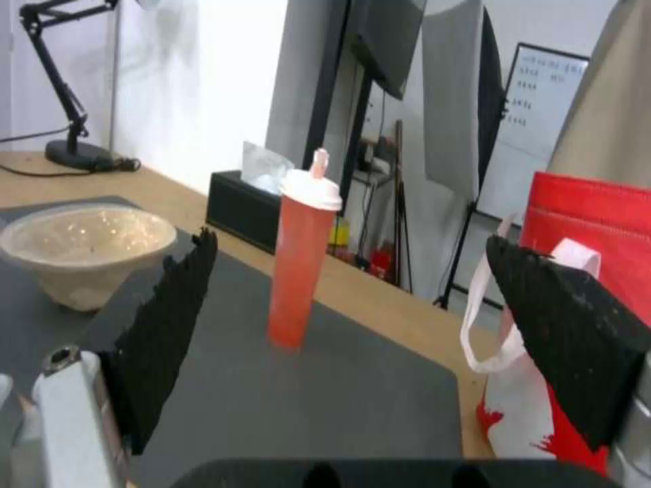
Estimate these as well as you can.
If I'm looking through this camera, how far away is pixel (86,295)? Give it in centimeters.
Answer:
40.5
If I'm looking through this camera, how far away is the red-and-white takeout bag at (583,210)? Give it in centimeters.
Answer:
22.7
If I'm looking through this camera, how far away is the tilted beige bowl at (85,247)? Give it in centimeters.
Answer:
46.6
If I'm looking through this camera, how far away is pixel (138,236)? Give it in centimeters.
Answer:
49.8
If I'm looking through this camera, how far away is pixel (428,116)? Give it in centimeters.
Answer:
179.9
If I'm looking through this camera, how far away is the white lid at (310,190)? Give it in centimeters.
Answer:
40.8
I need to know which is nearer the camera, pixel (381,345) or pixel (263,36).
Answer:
pixel (381,345)
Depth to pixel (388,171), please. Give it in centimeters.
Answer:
225.0
